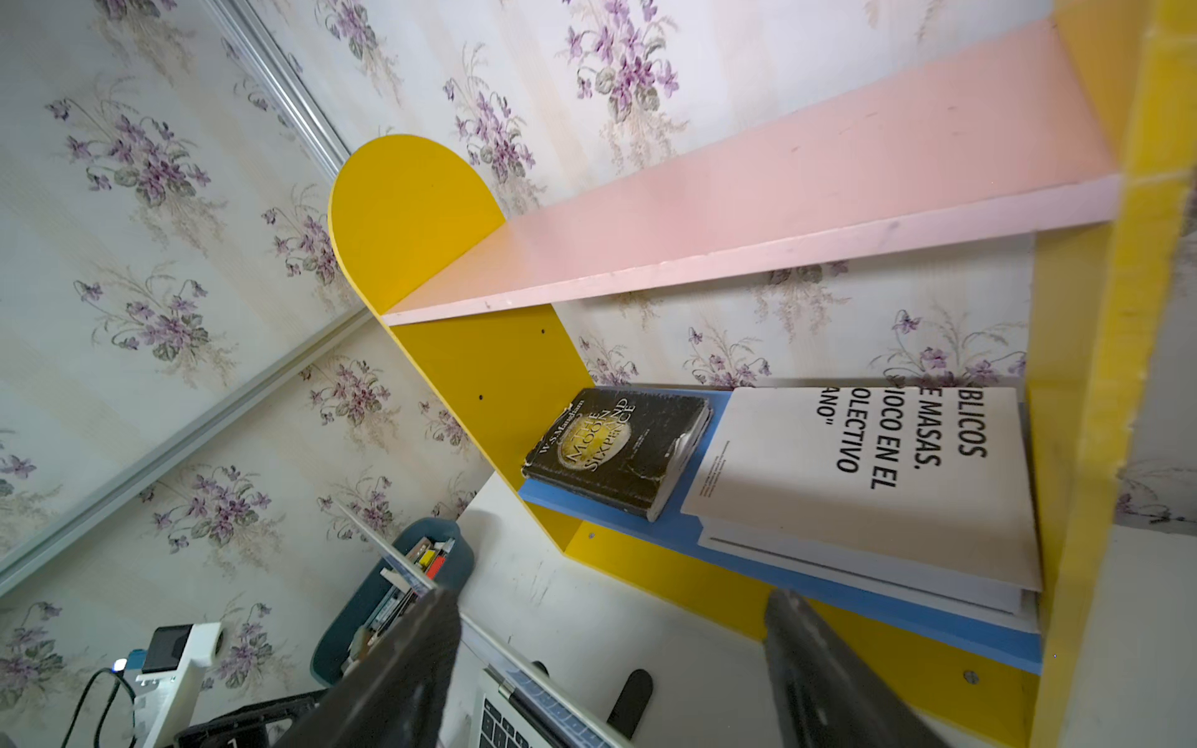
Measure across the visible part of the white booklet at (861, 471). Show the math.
Actual span ≈ 15.5 cm
Opposite edges: (861, 587), (862, 388)
Apparent span = √((862 - 861)² + (587 - 388)²) = 199 px
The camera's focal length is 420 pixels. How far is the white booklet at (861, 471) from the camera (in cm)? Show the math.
Depth = focal length · actual span / apparent span = 420 · 15.5 / 199 = 32.7 cm
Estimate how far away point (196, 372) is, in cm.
59.0
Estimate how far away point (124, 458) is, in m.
0.539
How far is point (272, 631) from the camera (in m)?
0.661
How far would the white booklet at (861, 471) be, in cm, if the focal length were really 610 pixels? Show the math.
Depth = focal length · actual span / apparent span = 610 · 15.5 / 199 = 47.5 cm
